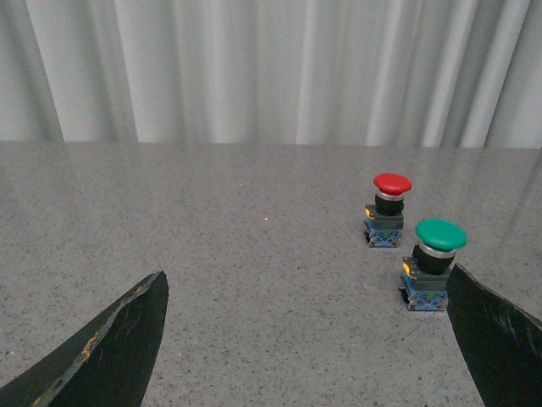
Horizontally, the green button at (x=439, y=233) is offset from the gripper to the right.
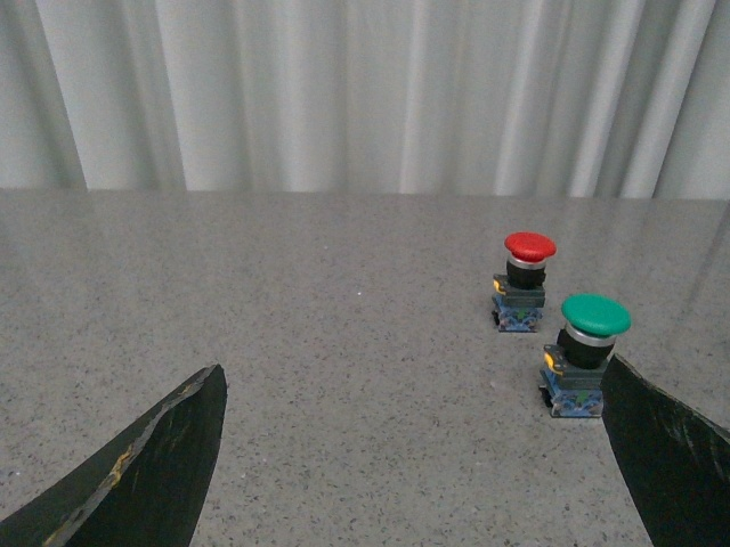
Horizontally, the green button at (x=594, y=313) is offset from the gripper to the right.
